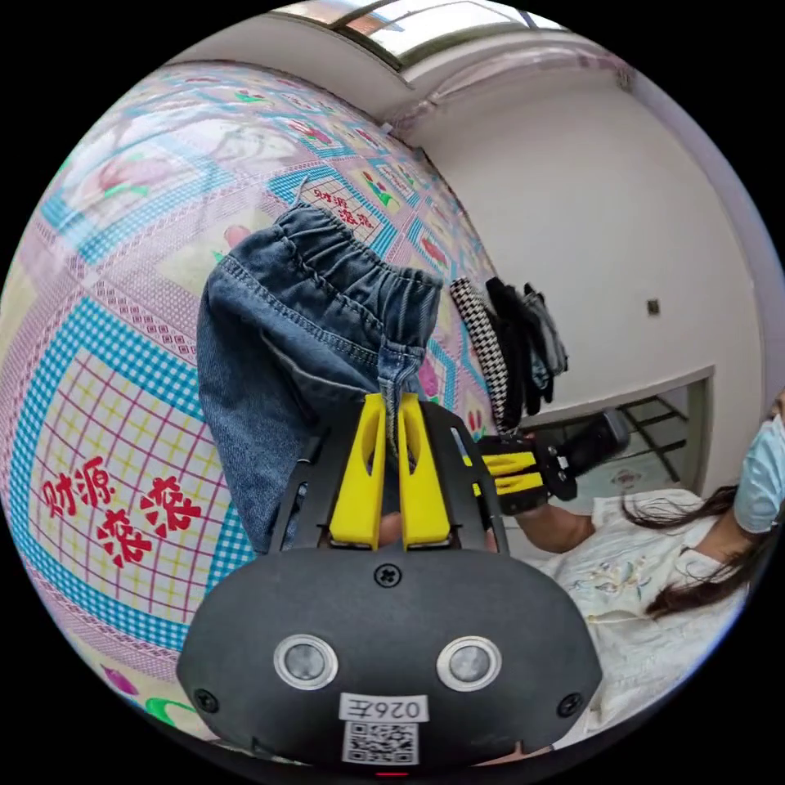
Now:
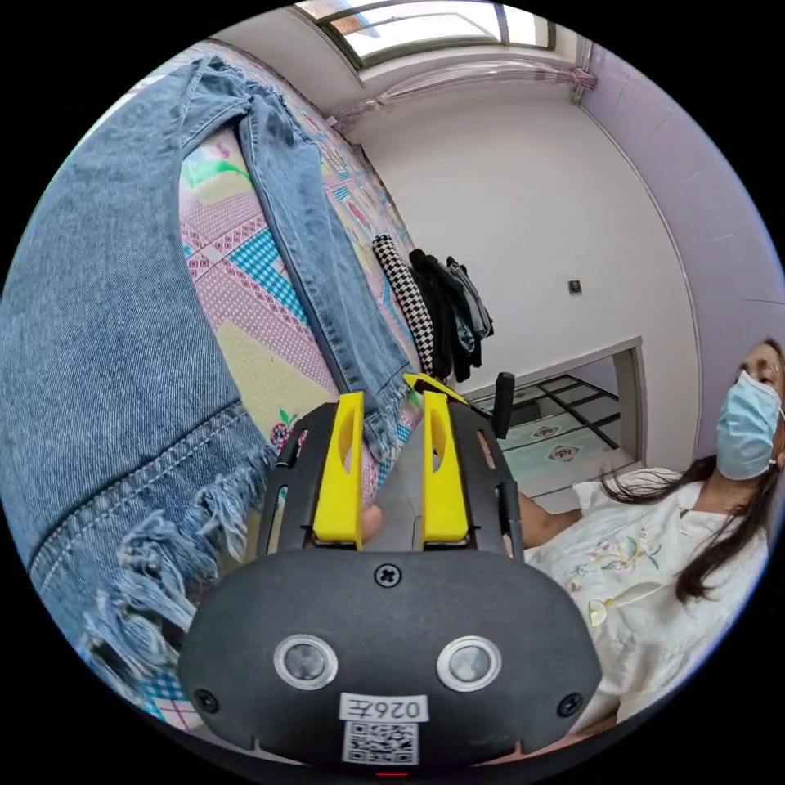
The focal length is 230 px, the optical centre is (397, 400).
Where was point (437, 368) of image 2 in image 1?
[508, 416]
